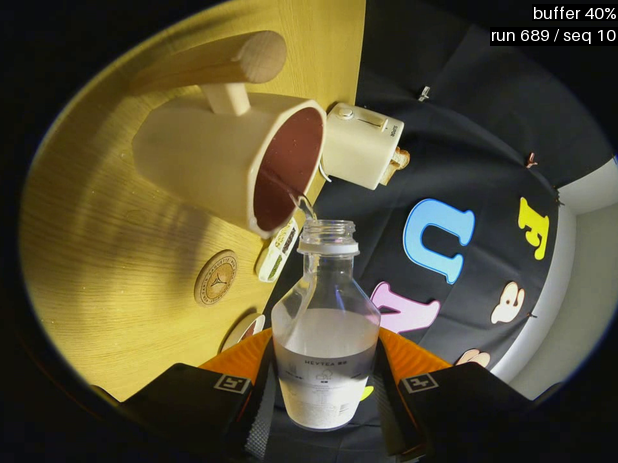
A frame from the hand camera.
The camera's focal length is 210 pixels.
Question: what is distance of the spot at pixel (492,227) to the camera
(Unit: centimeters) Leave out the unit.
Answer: 65.9

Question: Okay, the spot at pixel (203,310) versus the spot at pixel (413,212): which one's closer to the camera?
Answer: spot at pixel (203,310)

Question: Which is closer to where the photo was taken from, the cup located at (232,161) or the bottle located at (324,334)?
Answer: cup

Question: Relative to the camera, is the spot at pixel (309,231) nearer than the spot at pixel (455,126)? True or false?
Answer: True

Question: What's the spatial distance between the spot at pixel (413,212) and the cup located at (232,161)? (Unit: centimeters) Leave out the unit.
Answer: 76.4

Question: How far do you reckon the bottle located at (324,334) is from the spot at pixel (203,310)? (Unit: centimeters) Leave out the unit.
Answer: 20.0

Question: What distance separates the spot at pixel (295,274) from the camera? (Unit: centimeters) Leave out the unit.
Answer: 69.2

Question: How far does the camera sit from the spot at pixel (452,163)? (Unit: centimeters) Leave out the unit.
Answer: 72.2

